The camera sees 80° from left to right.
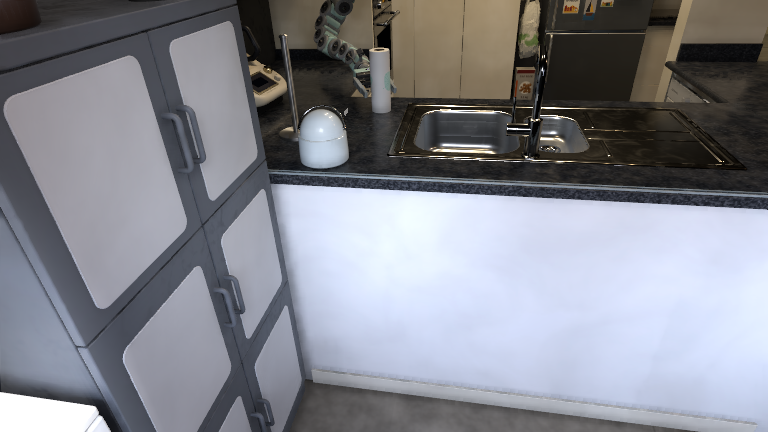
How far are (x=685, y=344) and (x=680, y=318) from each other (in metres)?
0.110

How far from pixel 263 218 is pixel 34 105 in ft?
2.367

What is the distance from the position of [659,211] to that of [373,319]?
36.28 inches

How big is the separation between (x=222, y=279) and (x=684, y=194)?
1.159 m

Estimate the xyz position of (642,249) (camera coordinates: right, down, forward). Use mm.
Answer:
(709, 92, 1256)

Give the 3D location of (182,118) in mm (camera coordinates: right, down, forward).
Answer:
(-395, -191, 897)

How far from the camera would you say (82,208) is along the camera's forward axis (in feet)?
2.206

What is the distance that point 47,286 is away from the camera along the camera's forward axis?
637mm

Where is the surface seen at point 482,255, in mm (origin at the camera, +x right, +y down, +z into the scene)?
(292, 117, 1359)

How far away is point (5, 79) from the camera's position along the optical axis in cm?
55.2

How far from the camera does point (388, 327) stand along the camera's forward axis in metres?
1.582

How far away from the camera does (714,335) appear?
1360mm

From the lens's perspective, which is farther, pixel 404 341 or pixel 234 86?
pixel 404 341

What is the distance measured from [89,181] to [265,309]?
737 millimetres

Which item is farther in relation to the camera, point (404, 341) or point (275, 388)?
point (404, 341)

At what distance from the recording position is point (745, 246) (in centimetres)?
119.8

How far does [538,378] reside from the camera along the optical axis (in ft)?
5.189

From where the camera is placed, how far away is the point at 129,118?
29.70 inches

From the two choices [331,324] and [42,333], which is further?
[331,324]

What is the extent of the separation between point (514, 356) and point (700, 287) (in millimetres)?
587

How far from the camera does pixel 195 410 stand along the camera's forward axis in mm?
1003

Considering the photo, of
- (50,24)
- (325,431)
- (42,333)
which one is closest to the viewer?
(50,24)

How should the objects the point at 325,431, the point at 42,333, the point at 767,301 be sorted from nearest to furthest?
the point at 42,333
the point at 767,301
the point at 325,431
